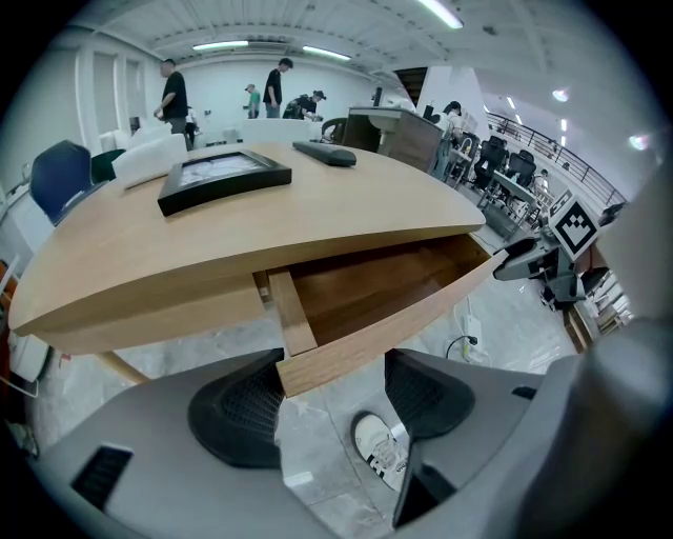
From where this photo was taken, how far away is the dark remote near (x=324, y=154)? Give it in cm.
20.7 cm or so.
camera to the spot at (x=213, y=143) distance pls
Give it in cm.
The camera is 317.7 cm from the spot at (x=213, y=143).
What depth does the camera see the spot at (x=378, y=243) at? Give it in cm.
11.2 cm, roughly.
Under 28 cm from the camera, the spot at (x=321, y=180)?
yes
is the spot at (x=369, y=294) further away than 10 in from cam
no
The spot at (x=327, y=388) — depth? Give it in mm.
384 mm.
